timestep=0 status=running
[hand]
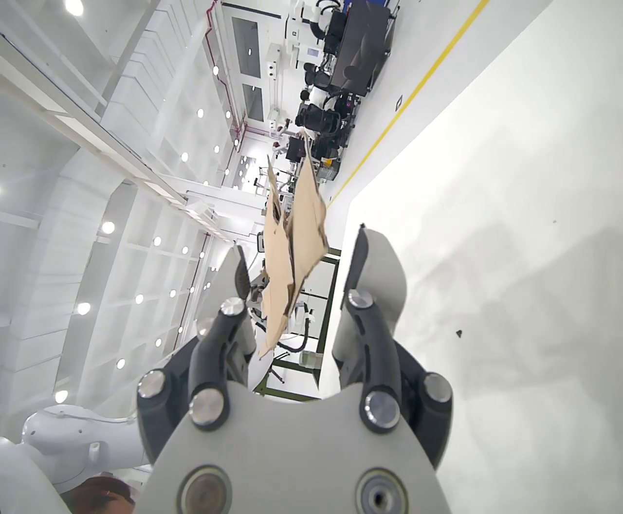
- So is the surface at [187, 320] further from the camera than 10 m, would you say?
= no
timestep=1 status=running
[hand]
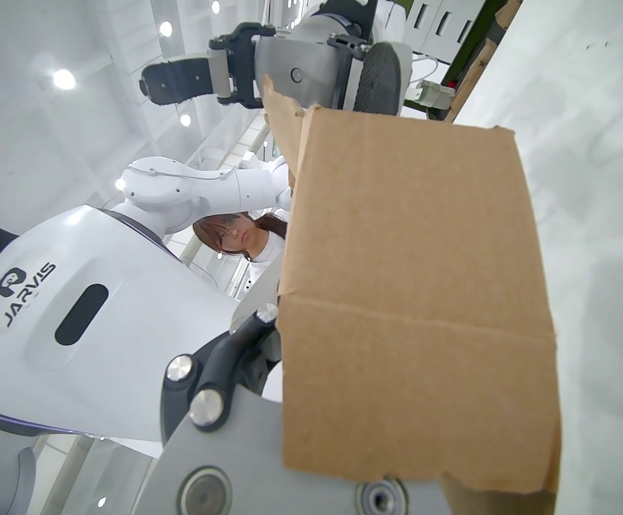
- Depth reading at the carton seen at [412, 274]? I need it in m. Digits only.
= 0.06
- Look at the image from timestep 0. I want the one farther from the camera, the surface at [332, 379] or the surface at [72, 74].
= surface at [72, 74]
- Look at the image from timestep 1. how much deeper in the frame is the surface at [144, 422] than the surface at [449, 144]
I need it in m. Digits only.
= 0.18
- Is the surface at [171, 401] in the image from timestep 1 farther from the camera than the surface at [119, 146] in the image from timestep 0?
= no
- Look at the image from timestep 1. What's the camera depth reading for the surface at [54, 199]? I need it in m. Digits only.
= 3.13
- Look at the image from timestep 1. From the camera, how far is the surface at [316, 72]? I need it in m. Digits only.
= 0.14
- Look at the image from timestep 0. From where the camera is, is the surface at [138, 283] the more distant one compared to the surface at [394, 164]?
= yes
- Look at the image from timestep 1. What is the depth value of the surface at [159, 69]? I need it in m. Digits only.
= 0.12
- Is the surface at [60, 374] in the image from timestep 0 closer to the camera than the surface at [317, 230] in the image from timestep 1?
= no
